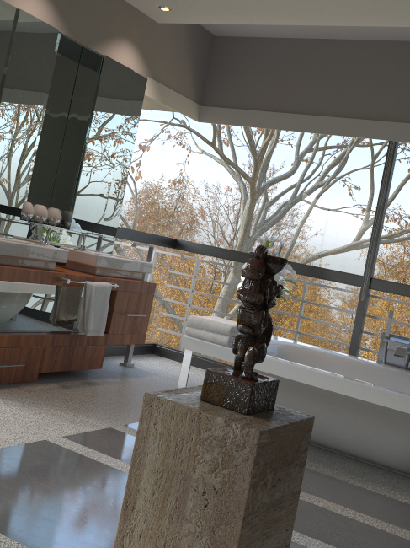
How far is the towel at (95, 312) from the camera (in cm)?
504.0
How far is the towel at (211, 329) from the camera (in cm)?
458.4
